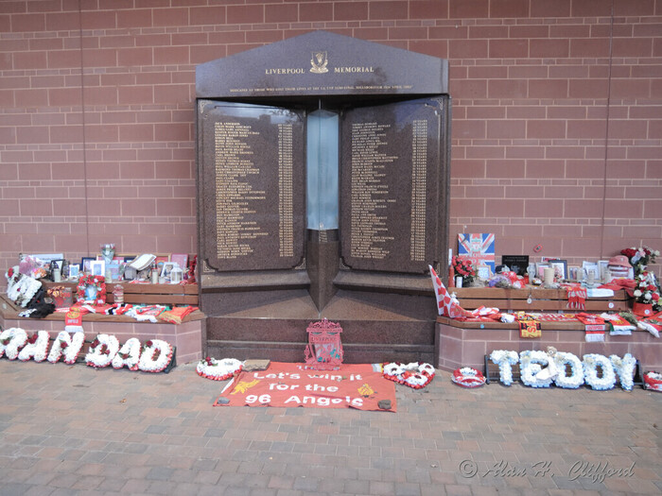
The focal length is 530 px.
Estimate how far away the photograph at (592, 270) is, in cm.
596.7
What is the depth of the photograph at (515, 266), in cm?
609.8
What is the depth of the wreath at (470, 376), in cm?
496.4
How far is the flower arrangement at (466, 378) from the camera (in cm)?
496.4
